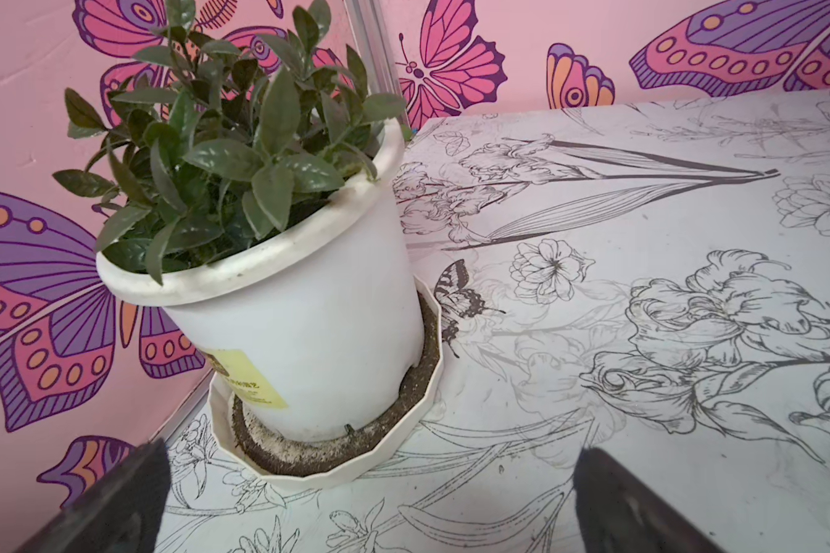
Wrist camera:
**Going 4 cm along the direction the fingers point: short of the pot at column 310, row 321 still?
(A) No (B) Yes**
B

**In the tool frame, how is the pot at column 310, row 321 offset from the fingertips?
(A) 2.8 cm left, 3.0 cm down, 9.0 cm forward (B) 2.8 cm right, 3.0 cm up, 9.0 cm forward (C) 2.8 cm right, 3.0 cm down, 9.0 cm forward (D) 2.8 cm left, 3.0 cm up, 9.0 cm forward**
A

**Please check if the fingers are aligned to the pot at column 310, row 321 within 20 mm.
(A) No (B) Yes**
A

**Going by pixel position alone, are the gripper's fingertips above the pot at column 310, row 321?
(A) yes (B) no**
B

